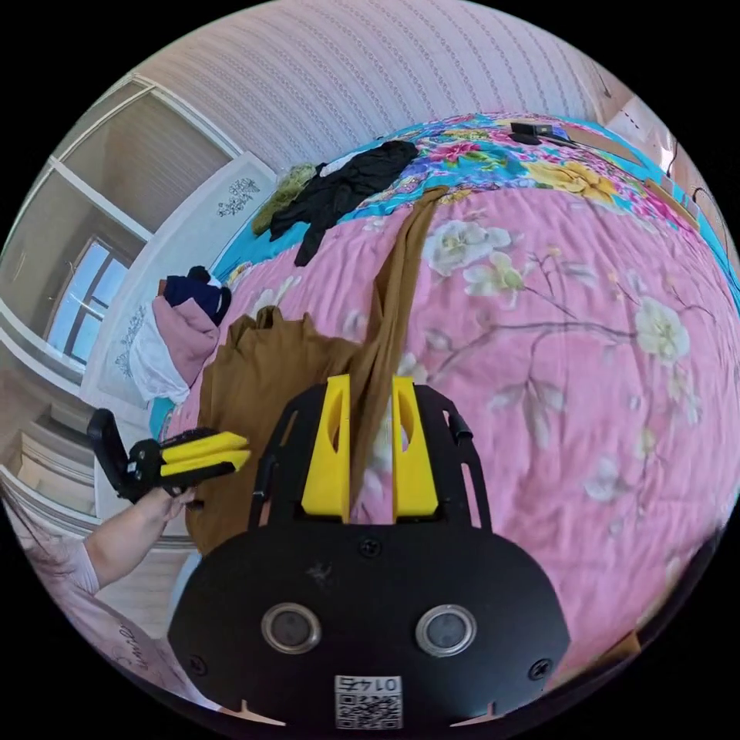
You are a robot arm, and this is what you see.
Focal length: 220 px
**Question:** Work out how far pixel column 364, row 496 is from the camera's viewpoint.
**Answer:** 183 mm

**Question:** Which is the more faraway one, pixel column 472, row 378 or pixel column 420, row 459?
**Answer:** pixel column 472, row 378

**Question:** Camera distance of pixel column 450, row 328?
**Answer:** 200 mm

